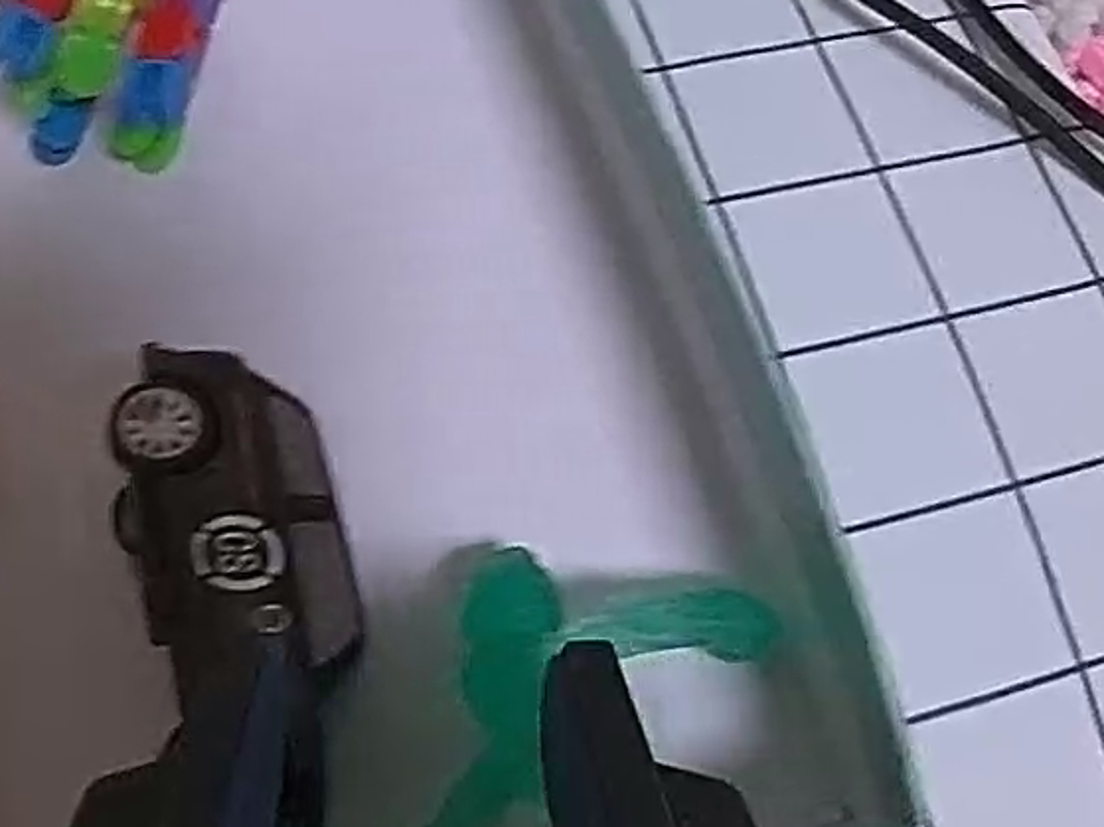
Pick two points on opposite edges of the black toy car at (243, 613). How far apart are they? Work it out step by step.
Actual size ≈ 2.6 cm
Edges: (151, 637), (356, 586)
Apparent size = √((356 - 151)² + (637 - 586)²) = 211 px
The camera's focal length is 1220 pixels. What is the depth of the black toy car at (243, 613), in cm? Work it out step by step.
Distance from the camera = focal length · actual size / apparent size = 1220 · 2.6 / 211 = 15.0 cm
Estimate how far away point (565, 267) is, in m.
0.19
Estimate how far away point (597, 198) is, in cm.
19.0
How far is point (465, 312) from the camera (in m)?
0.19
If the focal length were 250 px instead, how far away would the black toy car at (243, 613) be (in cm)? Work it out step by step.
Distance from the camera = focal length · actual size / apparent size = 250 · 2.6 / 211 = 3.1 cm
